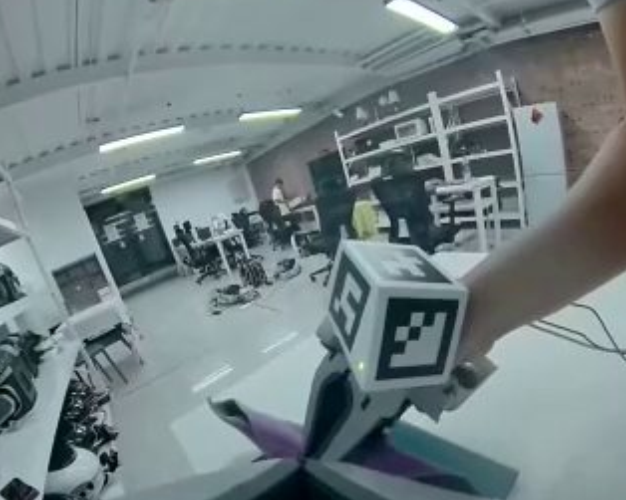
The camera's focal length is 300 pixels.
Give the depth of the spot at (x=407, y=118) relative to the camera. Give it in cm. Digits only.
465.1
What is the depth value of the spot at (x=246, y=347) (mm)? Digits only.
2392
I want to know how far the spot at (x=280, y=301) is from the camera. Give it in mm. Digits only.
3275
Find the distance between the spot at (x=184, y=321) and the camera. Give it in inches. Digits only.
134.5
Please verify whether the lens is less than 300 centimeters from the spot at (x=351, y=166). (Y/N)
N
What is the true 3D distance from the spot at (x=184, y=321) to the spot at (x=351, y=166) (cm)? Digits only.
391.5
